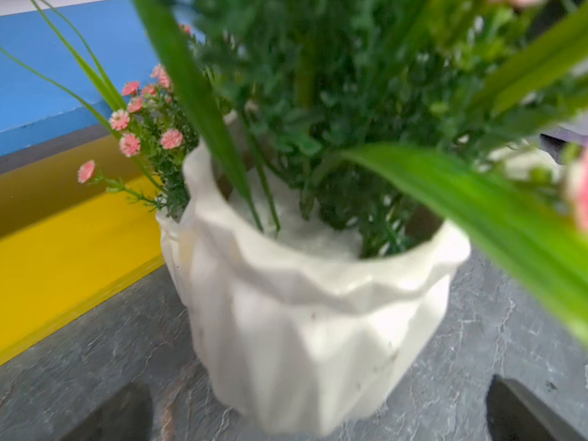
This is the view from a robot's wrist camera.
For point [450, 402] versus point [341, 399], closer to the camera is point [341, 399].
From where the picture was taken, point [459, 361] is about 10 inches away.
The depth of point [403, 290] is 3 inches.
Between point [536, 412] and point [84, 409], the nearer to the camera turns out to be point [536, 412].
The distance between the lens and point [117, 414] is 3 inches.
